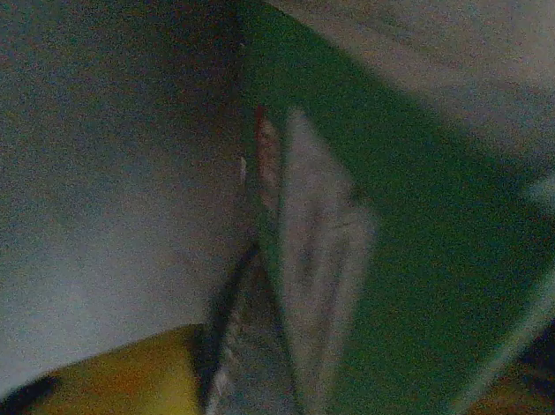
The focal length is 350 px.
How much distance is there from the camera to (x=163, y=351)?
0.082 meters

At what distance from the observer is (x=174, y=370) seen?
0.261 feet

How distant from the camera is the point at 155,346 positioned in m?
0.081

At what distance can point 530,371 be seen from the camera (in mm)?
63

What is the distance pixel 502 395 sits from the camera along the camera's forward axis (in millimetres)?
56

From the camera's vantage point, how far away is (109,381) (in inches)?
2.41

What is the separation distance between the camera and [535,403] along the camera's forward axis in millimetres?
57

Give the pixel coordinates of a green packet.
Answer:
(412,235)

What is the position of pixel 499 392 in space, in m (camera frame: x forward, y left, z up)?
(0.056, -0.037, -0.031)

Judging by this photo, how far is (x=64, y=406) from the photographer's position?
0.058 m
